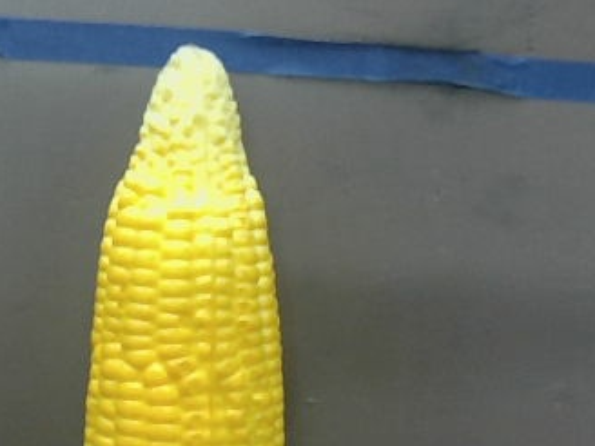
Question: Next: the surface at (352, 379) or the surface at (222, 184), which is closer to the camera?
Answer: The surface at (222, 184)

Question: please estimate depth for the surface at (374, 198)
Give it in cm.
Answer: 22.3 centimeters

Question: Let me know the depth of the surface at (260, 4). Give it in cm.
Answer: 21.7 centimeters

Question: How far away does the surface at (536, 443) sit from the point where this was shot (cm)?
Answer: 23.2 centimeters

